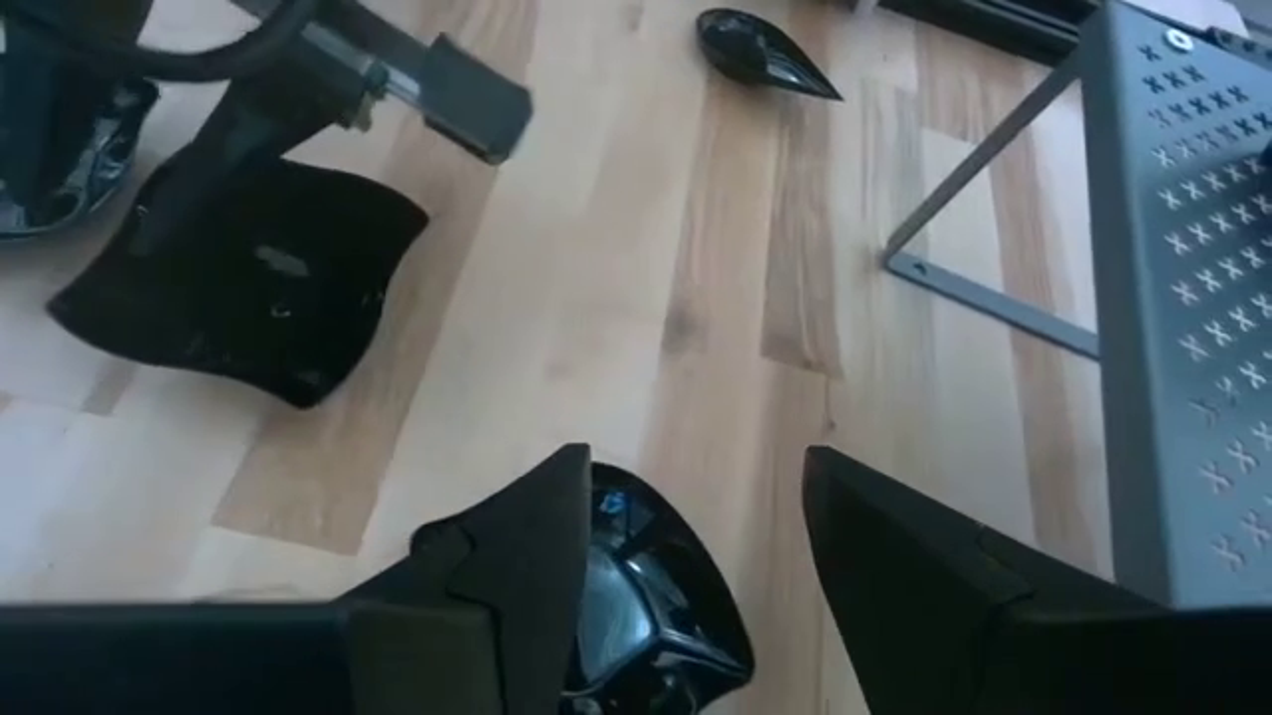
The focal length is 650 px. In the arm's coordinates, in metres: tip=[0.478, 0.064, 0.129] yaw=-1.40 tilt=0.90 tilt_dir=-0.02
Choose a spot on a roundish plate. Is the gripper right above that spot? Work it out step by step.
Roundish plate: pixel (656, 594)
Where the gripper would land: (581, 599)
Error right in the picture ≈ 0.020 m
Error up in the picture ≈ -0.001 m
Picture right, in the arm's axes = (cos(yaw), sin(yaw)) = (cos(-1.40), sin(-1.40)) = (0.170, -0.985)
Picture up, in the arm's axes = (-sin(yaw), cos(yaw)) = (0.985, 0.170)
Move = error right × picture right + error up × picture up = 0.020 × (0.170, -0.985) + (-0.001) × (0.985, 0.170) = (0.002, -0.020) m
New position = tip + move = (0.478, 0.064) + (0.002, -0.020) = (0.480, 0.044) m
Distance to move = √(0.002² + (-0.020)²) = 0.02010 m
Lined up (within 0.02 m)? 0.02010 ≥ 0.02, so no
